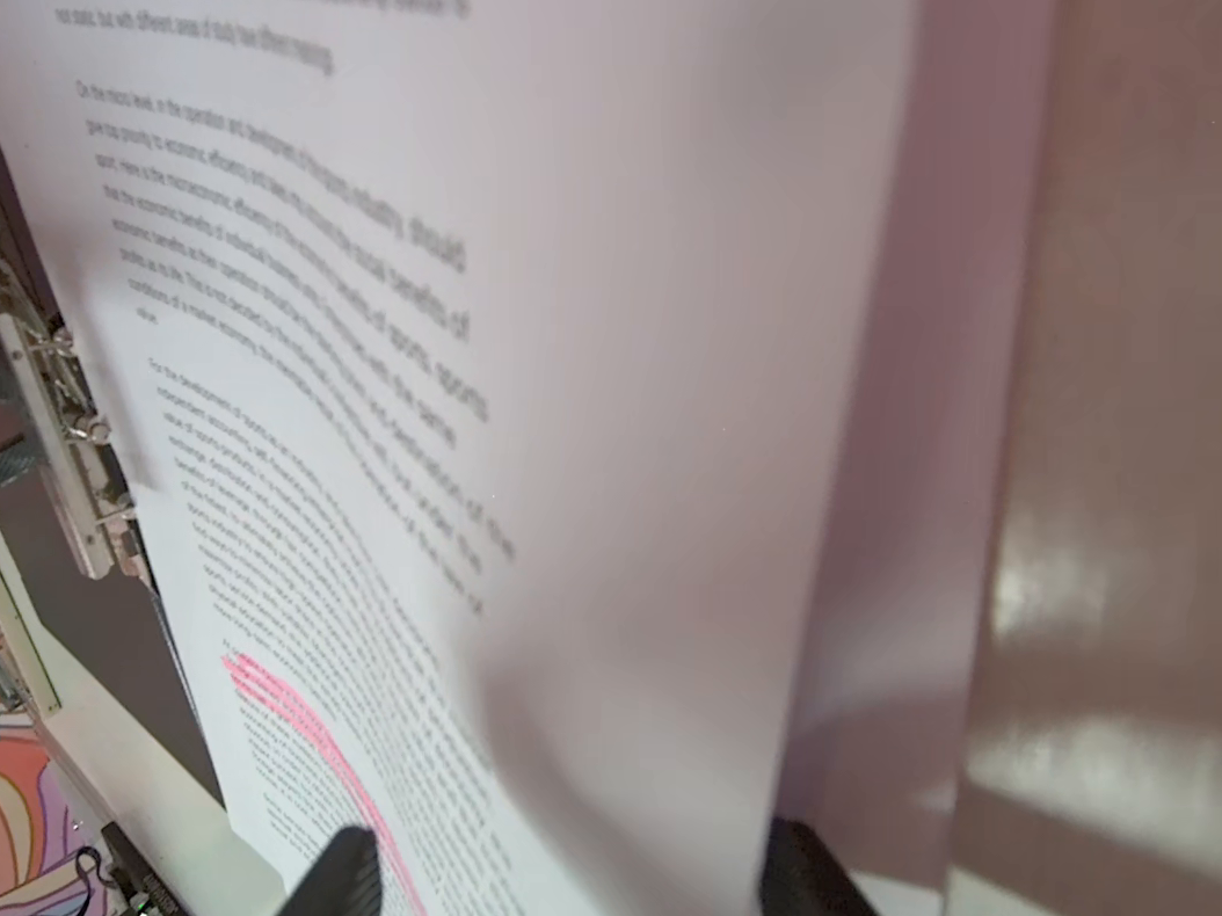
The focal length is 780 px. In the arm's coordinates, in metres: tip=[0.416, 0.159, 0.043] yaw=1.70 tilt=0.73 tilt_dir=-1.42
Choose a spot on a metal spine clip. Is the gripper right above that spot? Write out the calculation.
Metal spine clip: pixel (87, 487)
Where the gripper would land: (681, 722)
Offset right in the image ≈ -0.177 m
Offset up in the image ≈ -0.025 m, ignoring height (the point only appears above the landing spot because of the viewpoint)
Image right, in the arm's axes = (cos(yaw), sin(yaw)) = (cos(1.70), sin(1.70)) = (-0.129, 0.992)
Image up, in the arm's axes = (-sin(yaw), cos(yaw)) = (-0.992, -0.129)
Move = offset right · image right + offset up · image up = -0.177 · (-0.129, 0.992) + (-0.025) · (-0.992, -0.129) = (0.048, -0.172) m
Target = tip + move = (0.416, 0.159) + (0.048, -0.172) = (0.464, -0.013) m
Distance to move = √(0.048² + (-0.172)²) = 0.179 m
Lined up (within 0.02 m)? 0.179 ≥ 0.02, so no
